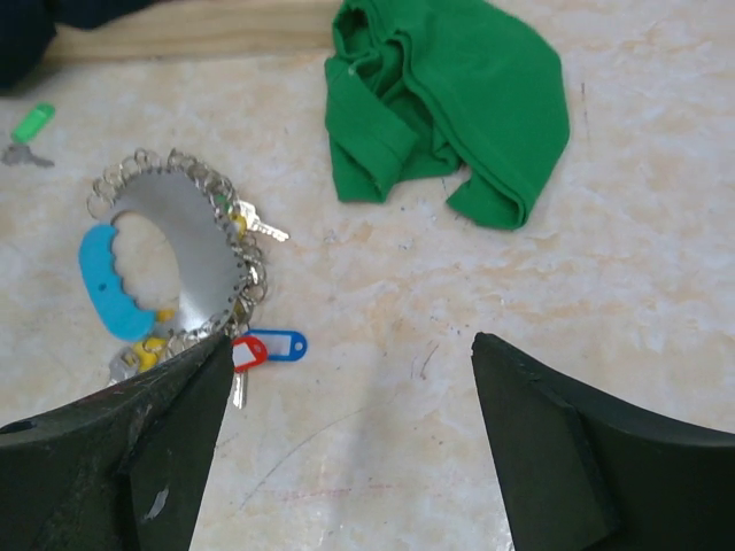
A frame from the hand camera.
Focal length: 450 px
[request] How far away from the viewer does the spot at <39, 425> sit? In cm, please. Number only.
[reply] 7
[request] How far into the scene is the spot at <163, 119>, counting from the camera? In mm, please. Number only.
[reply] 417
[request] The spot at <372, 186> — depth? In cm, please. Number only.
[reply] 35
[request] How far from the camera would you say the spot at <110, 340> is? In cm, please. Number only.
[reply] 34
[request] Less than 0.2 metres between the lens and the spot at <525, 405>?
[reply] yes
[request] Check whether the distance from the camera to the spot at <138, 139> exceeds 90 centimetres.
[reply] no
